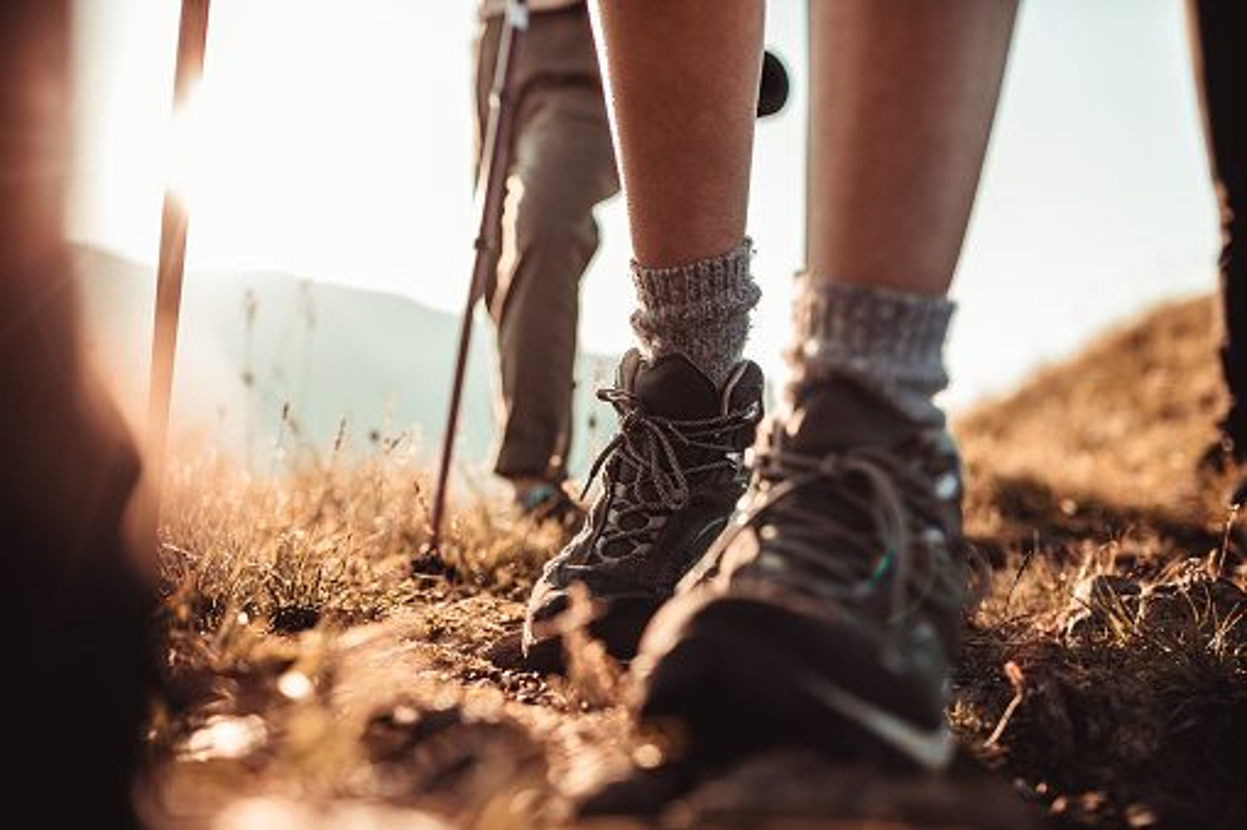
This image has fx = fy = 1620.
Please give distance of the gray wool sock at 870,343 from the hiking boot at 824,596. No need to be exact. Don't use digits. fifteen centimetres
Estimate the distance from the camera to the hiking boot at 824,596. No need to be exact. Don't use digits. eighty-six centimetres
